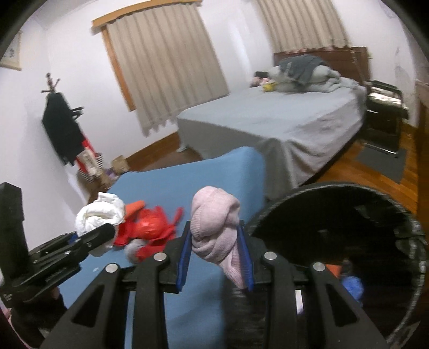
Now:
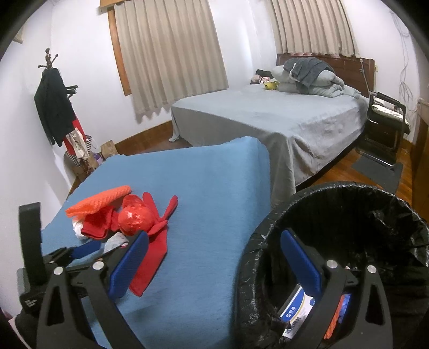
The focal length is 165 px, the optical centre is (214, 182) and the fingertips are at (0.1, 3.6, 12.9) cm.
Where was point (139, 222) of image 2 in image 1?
[153, 229]
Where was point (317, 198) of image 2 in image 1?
[299, 199]
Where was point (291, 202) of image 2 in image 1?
[273, 205]
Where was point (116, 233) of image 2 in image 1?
[134, 240]
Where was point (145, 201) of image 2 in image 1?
[158, 212]
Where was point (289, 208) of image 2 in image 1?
[271, 210]
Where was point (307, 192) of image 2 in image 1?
[289, 195]
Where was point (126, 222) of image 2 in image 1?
[142, 230]
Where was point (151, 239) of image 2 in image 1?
[162, 242]
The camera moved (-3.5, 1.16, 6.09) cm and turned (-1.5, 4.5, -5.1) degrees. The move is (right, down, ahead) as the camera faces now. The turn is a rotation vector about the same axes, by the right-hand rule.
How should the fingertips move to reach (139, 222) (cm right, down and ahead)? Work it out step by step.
Match in image 1: (153, 229)
Lens distortion: small
Without the rotation = (153, 229) rotated by (1.5, -4.5, 5.1) degrees = (134, 220)
Disparity in x = 134 - 139 = -5 px, too small to triangulate
Depth by eye ~ 21.0 cm
Right of the camera ~ -10.6 cm
Down from the camera ~ 5.6 cm
Offset = (right, down, depth) - fingertips = (-10.6, 5.6, 21.0) - (0.1, 3.6, 12.9) = (-10.7, 2.0, 8.1) cm
Between the fingers? no
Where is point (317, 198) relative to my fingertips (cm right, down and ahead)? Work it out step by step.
Match in image 1: (299, 199)
Lens distortion: too large to triangulate
Depth by eye ~ 22.6 cm
Right of the camera ~ 16.4 cm
Down from the camera ~ 2.5 cm
Offset = (right, down, depth) - fingertips = (16.4, 2.5, 22.6) - (0.1, 3.6, 12.9) = (16.3, -1.1, 9.7) cm
Between the fingers? no
